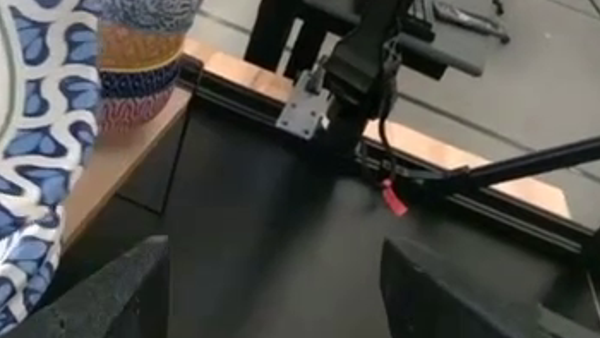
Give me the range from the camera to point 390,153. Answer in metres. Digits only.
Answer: 0.765
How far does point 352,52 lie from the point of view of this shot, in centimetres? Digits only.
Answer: 66.1
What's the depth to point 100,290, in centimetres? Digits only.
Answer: 7.8
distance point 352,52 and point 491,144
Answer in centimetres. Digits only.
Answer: 219.4
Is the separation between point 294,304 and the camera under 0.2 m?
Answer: No.
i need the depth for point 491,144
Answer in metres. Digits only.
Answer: 2.699
